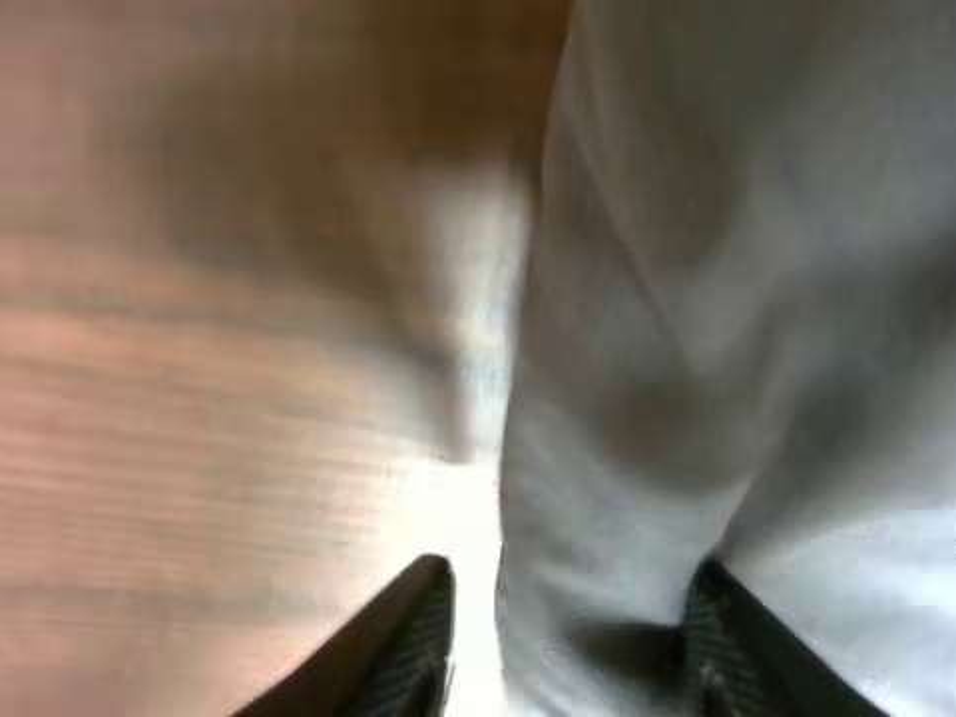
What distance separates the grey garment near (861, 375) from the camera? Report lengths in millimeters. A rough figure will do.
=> 101
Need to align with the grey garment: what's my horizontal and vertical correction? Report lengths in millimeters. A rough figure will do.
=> 46 to the right / 26 up
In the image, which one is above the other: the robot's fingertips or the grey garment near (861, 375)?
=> the grey garment near (861, 375)
